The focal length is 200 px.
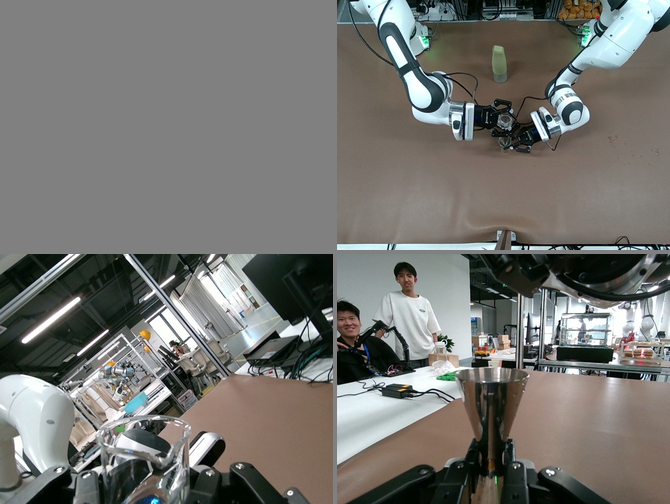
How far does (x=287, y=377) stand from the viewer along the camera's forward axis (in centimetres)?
79.8

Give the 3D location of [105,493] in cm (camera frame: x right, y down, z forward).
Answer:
(-3.1, 5.5, 9.7)

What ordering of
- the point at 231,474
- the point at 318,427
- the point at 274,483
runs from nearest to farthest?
the point at 231,474 < the point at 274,483 < the point at 318,427

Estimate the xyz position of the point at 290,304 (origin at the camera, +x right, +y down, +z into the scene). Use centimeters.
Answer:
(50.6, -31.0, 82.5)

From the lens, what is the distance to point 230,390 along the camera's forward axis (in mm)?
1068

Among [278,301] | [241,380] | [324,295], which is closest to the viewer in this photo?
[324,295]

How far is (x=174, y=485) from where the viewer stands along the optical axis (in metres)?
0.093

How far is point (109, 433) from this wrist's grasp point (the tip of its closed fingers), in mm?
51

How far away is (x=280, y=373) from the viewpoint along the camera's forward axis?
33.84 inches

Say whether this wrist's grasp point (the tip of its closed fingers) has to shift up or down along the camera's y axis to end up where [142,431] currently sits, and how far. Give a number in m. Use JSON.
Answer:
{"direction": "up", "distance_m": 0.024}

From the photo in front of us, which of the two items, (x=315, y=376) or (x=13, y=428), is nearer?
(x=13, y=428)

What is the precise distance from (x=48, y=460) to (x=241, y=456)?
50.4 cm

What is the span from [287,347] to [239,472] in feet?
3.312

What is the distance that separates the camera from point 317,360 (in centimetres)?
74.5

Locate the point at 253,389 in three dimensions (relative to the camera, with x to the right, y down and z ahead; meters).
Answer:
(0.385, 0.044, 0.899)

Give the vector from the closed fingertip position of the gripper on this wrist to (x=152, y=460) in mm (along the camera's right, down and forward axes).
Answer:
(4, -22, -68)

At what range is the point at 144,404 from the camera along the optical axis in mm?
2700

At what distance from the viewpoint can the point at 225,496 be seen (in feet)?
0.312

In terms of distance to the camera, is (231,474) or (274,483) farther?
(274,483)

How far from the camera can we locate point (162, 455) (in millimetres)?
107

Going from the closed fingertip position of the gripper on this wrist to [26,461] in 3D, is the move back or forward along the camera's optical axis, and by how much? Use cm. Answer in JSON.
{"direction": "forward", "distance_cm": 17.4}

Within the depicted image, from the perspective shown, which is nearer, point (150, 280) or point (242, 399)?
point (242, 399)

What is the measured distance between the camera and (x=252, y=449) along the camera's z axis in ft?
1.938

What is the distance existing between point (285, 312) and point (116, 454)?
1.010 metres

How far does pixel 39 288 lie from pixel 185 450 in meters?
1.417

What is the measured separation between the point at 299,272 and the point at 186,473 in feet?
2.666

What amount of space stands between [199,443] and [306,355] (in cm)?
69.1
